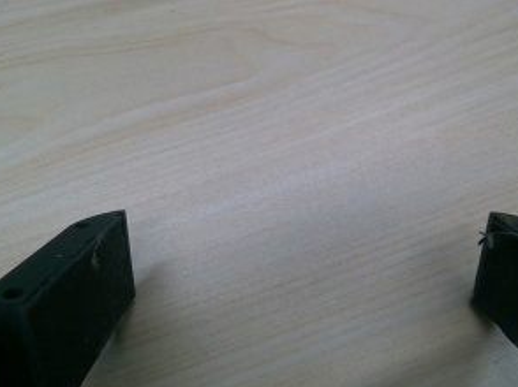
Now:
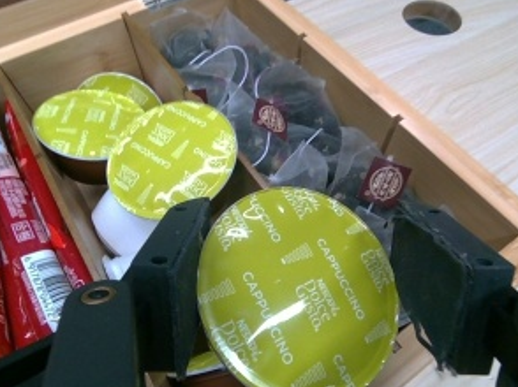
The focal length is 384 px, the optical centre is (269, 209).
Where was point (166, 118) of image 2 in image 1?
out of view
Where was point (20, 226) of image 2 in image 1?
out of view
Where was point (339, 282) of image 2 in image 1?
out of view
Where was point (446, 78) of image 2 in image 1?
out of view
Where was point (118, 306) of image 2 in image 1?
on the gripper
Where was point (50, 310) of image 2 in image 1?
out of view
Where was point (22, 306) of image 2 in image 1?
out of view
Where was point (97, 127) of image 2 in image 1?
out of view
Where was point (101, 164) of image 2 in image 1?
out of view
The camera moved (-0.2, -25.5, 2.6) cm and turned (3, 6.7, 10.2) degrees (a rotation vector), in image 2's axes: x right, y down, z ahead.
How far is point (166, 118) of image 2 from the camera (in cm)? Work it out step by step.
Same point in image 1: out of view, so can't triangulate
Estimated depth ~ 15.7 cm
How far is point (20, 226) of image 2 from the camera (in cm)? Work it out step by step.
Same point in image 1: out of view, so can't triangulate
Estimated depth ~ 14.8 cm
